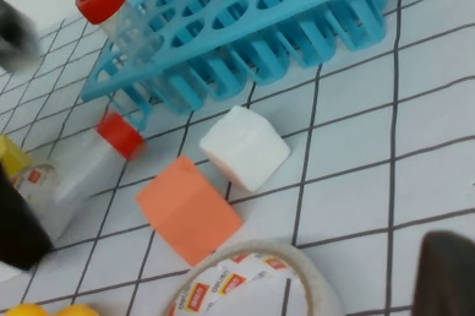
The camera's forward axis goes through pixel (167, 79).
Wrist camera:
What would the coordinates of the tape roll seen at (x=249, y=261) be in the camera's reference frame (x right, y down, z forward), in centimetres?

(3.8, 8.4, 34.7)

